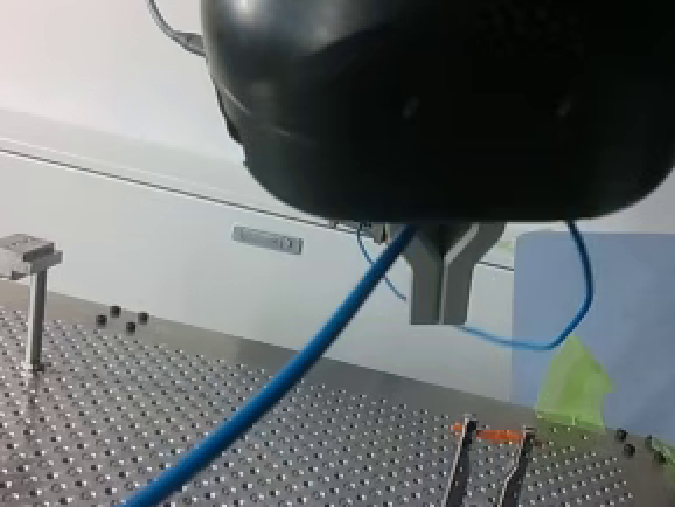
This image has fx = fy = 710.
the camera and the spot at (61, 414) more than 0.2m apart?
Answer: Yes
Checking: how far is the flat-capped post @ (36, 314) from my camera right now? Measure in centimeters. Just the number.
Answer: 58.7
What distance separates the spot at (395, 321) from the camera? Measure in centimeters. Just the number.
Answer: 114.3
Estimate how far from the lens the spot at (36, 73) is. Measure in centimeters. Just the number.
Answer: 143.5
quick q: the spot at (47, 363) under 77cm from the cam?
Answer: Yes
